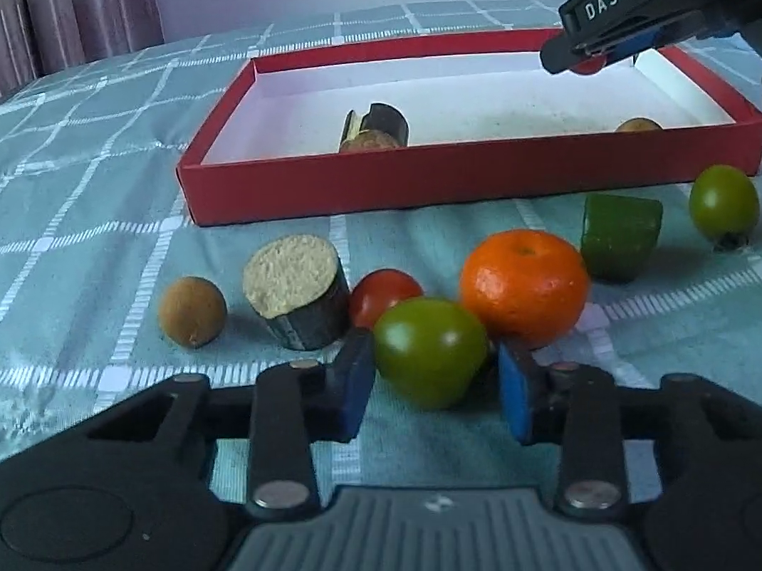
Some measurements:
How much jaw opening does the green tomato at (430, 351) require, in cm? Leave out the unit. 3
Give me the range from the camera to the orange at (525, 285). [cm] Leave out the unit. 16
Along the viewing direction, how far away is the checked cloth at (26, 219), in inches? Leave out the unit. 10
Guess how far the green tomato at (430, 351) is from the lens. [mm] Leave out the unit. 147
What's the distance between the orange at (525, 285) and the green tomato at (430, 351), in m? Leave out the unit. 0.04
